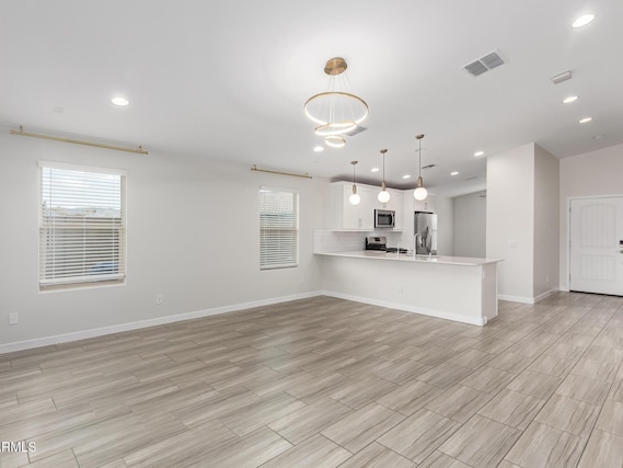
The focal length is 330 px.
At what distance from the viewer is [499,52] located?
292 centimetres

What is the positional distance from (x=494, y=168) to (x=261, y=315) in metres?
5.36

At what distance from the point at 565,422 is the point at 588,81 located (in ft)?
11.9

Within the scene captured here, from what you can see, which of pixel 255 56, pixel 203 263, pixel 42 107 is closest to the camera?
pixel 255 56

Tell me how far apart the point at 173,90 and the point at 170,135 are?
1.21 m

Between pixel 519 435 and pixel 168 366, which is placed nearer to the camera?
pixel 519 435

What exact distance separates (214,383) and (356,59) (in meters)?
3.09

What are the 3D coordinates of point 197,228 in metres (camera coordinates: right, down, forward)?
(-1.78, -0.09, 5.15)

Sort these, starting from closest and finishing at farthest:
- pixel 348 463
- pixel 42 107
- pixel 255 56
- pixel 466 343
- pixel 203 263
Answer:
pixel 348 463 < pixel 255 56 < pixel 42 107 < pixel 466 343 < pixel 203 263

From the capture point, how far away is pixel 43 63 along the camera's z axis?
2.51 m

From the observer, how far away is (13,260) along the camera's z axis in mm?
3676

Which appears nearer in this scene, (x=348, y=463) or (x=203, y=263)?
(x=348, y=463)

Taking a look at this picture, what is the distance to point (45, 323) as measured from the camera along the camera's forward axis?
389 centimetres

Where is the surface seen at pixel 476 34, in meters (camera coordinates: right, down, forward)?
(1.32, -1.59, 2.64)

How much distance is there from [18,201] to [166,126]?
1.84 metres

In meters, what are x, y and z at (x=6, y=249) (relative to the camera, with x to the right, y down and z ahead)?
(-3.39, 0.17, 3.63)

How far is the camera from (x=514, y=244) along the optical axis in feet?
20.8

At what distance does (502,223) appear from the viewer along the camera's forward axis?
6.52 m

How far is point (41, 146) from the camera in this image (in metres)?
3.82

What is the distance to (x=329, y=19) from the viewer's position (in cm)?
230

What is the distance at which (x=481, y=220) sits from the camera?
1050 cm

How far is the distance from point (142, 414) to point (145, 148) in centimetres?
348

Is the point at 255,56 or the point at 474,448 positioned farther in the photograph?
the point at 255,56
